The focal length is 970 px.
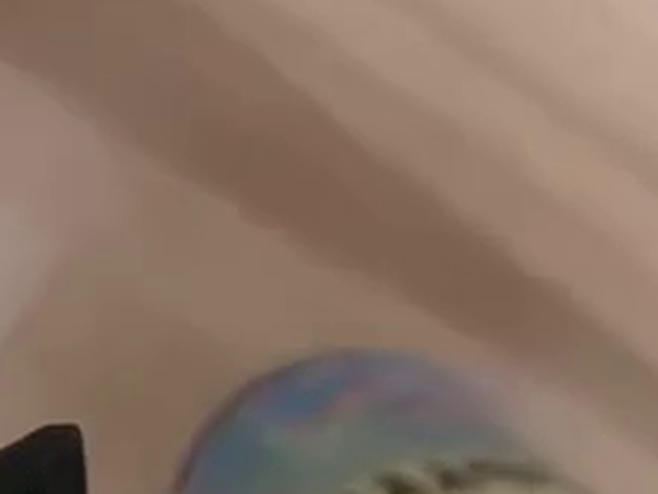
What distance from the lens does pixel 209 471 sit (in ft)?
0.51

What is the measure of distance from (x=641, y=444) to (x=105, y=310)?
10.2cm

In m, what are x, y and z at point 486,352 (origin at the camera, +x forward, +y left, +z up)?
(0.176, -0.029, -0.020)

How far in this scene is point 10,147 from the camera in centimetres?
16.7

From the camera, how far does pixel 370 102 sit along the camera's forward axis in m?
0.17

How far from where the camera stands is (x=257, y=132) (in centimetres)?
17.1

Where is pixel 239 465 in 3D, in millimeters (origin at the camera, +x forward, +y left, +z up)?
(146, 14, -34)

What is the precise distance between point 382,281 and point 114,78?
0.06 metres

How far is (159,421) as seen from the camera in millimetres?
171

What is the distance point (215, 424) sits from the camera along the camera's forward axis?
16.9 cm

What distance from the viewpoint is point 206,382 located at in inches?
6.75

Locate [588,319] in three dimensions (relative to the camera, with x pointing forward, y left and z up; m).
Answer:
(0.178, -0.048, -0.014)

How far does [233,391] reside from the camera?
172 millimetres

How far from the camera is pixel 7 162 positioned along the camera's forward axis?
0.17 m

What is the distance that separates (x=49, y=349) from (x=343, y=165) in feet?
0.20

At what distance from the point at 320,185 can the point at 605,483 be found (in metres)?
0.08
